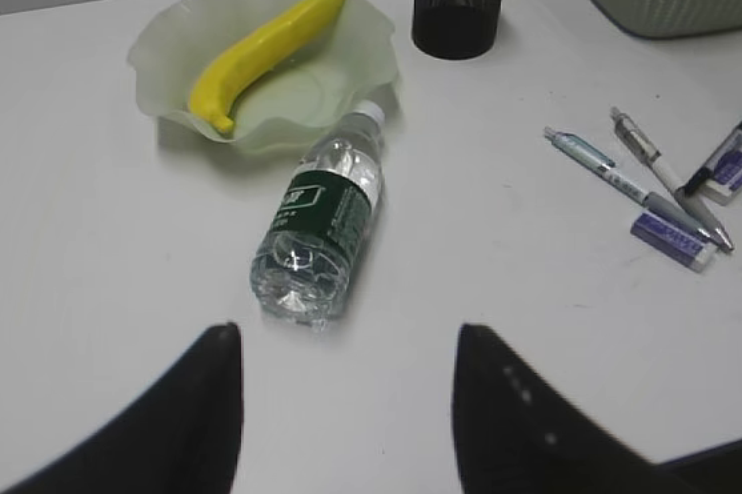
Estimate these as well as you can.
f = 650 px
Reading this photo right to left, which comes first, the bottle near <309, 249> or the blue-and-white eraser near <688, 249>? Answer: The blue-and-white eraser.
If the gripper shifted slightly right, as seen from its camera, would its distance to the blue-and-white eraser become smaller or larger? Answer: Smaller.
